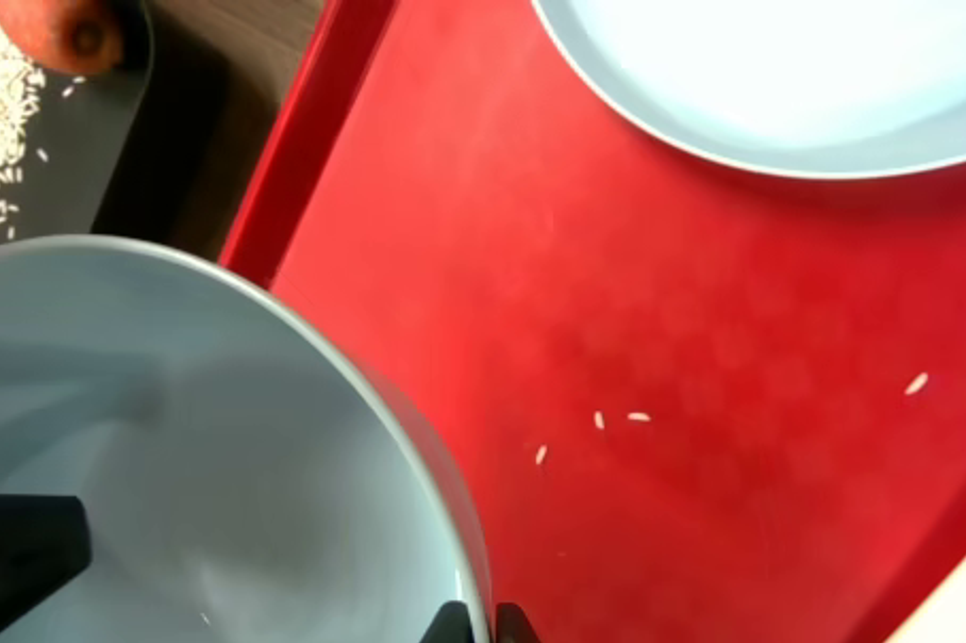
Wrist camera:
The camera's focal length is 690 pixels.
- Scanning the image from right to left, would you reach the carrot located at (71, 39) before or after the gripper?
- after
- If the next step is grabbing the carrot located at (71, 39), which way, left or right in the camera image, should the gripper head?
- left
